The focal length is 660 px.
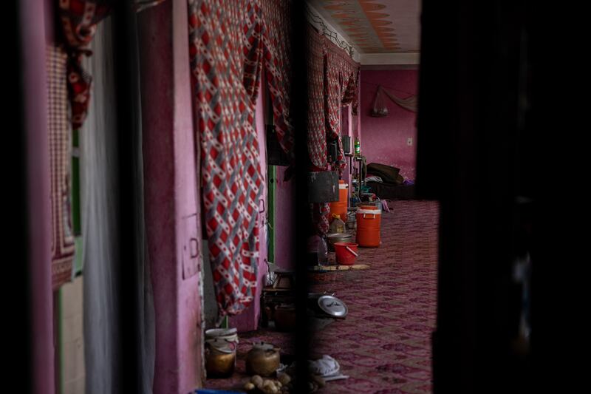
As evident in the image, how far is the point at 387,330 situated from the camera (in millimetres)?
4766

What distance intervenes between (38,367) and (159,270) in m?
1.07

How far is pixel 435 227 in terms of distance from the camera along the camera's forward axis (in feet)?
32.7

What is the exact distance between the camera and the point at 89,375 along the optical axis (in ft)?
8.57

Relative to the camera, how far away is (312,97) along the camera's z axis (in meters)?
7.39

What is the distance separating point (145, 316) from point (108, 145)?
3.08 feet

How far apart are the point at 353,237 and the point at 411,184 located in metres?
5.43

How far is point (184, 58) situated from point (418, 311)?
2953 millimetres

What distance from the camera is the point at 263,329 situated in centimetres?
489

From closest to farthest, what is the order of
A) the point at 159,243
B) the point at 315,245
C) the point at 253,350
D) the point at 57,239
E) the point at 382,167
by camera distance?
the point at 57,239 < the point at 159,243 < the point at 253,350 < the point at 315,245 < the point at 382,167

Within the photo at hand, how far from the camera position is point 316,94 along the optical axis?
7.48 meters

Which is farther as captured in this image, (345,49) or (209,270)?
(345,49)

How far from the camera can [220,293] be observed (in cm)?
367

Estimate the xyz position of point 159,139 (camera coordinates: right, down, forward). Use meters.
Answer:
(-0.66, -0.28, 3.18)

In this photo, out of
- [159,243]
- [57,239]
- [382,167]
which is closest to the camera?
[57,239]

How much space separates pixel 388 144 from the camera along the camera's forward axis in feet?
47.6

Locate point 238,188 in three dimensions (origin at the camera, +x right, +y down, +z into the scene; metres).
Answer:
(-0.34, -0.05, 3.88)

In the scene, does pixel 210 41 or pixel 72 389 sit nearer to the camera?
pixel 72 389

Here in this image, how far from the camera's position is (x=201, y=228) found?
3.74m

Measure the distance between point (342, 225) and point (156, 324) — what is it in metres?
5.05

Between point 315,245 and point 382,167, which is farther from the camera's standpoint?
point 382,167

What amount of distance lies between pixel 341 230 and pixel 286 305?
3.33m

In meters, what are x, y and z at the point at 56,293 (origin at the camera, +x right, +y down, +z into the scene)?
(-0.88, 0.36, 2.42)
